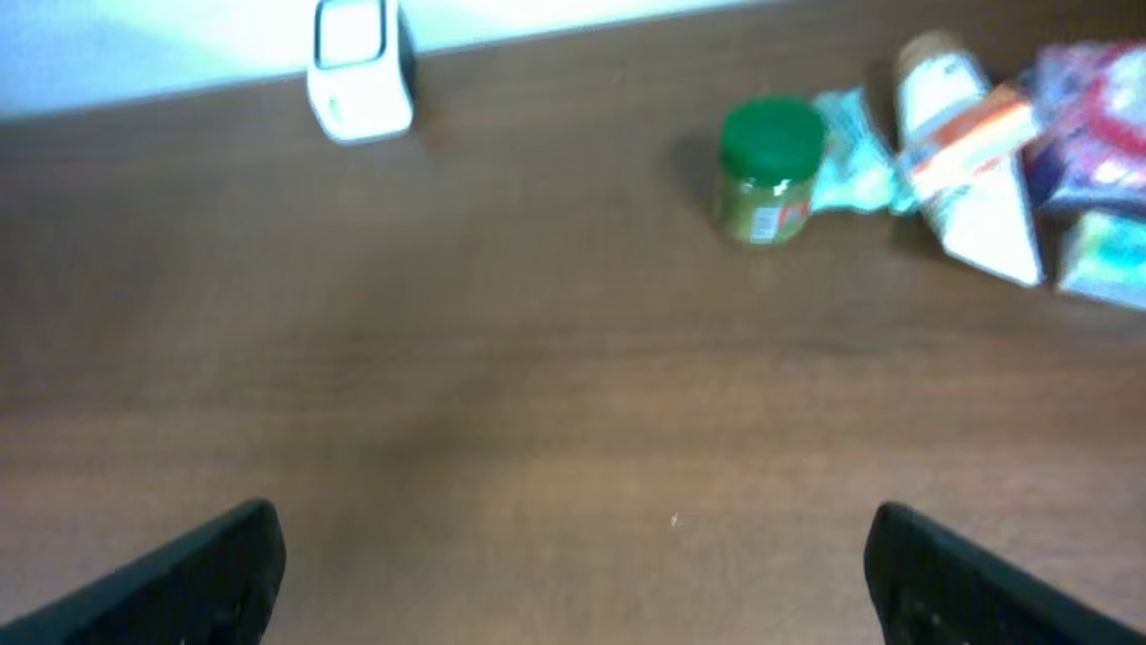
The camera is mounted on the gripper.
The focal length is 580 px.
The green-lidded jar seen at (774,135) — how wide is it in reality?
5.8 centimeters
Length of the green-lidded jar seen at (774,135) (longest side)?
9.9 centimeters
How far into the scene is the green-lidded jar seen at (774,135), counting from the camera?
37.0 centimeters
